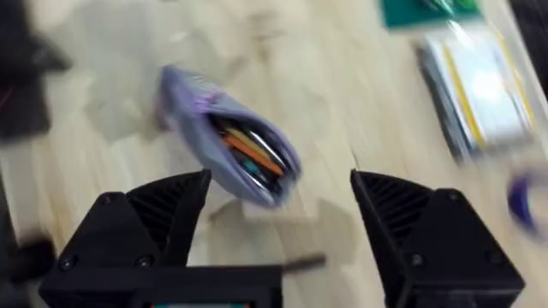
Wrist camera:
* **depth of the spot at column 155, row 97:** 42.6 centimetres
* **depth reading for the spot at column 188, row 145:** 40.8 centimetres
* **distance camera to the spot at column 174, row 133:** 42.2 centimetres
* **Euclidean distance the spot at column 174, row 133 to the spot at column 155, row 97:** 5.5 centimetres
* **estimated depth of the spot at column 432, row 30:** 47.7 centimetres
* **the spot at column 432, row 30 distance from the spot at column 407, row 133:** 16.9 centimetres
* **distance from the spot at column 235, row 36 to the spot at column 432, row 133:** 31.8 centimetres
